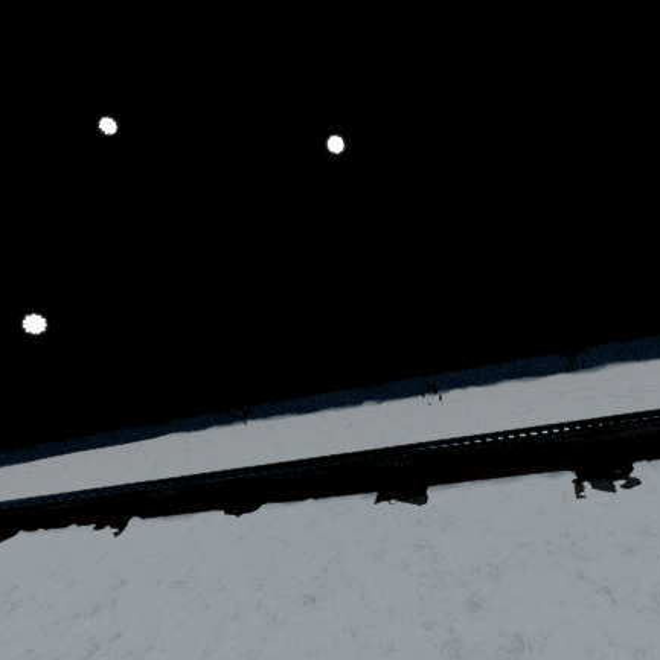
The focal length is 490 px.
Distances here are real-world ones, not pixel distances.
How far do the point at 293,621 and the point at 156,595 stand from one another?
774mm

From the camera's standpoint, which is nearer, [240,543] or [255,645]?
[255,645]

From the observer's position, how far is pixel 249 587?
82.8 inches

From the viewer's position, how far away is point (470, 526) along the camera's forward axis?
6.48 ft

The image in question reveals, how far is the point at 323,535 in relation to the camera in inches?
89.0

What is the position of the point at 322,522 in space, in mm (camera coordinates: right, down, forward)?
(-25, 945, 2357)

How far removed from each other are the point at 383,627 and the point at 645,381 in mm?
2056

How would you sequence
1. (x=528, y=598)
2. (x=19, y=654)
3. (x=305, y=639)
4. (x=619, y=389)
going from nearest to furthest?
(x=528, y=598), (x=305, y=639), (x=19, y=654), (x=619, y=389)

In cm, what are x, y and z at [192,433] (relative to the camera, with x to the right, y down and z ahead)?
(-118, 94, 447)

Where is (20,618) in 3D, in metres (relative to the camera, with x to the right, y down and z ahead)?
(-1.43, 1.37, 2.44)

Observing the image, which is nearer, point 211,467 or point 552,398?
point 552,398

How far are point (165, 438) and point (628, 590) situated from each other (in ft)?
13.3

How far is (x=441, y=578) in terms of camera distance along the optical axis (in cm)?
177

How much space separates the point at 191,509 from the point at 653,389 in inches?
106

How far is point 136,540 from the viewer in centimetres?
279

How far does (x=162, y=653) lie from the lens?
1.93 meters

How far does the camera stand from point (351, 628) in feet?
5.58

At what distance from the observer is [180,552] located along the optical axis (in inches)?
100

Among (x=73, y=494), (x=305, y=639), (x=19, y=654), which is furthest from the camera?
(x=73, y=494)

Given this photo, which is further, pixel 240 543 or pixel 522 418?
pixel 522 418

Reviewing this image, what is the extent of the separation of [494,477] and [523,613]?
2.44 feet

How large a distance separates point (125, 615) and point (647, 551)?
84.0 inches

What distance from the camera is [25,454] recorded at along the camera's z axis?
19.7 feet
